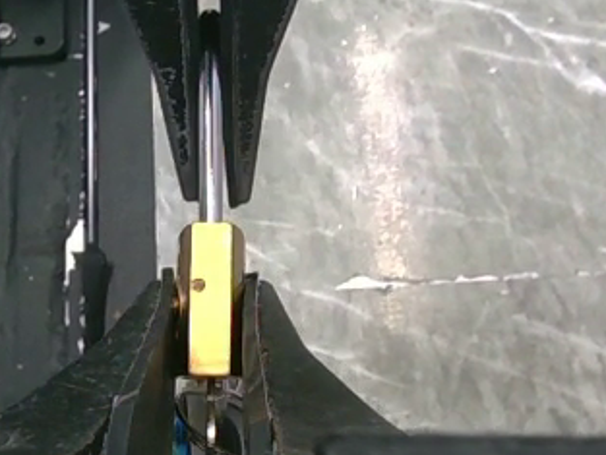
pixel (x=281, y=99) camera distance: 45.6 cm
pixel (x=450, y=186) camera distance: 44.6 cm
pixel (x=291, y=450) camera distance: 7.1 cm
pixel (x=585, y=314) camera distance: 43.1 cm
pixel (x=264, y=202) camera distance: 44.1 cm
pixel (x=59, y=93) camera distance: 45.3 cm
